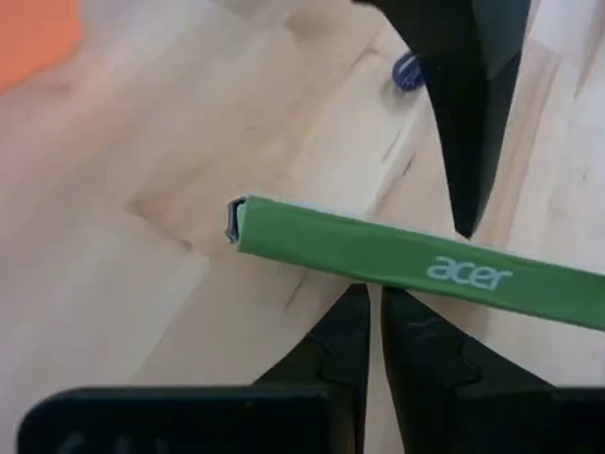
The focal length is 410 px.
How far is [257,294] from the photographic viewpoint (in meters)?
0.17

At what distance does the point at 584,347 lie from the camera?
18.9 cm

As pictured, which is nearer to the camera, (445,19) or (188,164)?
(445,19)

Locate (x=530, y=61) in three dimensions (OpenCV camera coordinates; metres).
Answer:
(0.158, -0.116, 0.271)

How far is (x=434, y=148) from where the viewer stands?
221 millimetres

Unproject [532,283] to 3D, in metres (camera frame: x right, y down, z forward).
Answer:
(0.055, 0.013, 0.093)

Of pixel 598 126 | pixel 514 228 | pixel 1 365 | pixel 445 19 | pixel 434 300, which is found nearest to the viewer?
pixel 445 19

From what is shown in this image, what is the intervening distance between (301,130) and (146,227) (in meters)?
0.09

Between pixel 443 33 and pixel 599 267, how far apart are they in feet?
0.65

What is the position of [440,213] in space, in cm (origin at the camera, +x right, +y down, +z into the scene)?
(7.1, -0.7, 20.4)

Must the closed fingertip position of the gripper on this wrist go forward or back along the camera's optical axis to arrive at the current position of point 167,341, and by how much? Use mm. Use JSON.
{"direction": "forward", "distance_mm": 48}

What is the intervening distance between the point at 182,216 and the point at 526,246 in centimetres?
17.2

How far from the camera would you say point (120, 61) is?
202 mm

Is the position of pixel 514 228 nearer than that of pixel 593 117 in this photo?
Yes

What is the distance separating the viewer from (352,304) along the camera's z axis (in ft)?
0.30

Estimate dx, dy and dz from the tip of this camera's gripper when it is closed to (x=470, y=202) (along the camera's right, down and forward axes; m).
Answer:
(0.026, -0.027, 0.000)

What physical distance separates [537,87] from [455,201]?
0.21 metres

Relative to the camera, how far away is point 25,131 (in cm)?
17.8

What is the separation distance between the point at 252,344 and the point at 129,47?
15.5 cm

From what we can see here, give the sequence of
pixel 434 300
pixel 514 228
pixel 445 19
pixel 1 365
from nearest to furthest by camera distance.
pixel 445 19
pixel 1 365
pixel 434 300
pixel 514 228

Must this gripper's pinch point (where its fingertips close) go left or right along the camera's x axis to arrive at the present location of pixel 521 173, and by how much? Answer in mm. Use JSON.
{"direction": "right", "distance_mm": 107}

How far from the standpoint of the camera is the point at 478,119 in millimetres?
93

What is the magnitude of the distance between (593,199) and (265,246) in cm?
23.0

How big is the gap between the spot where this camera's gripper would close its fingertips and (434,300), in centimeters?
8.7

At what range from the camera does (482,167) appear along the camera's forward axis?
10.1cm

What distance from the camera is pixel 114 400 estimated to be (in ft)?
0.12
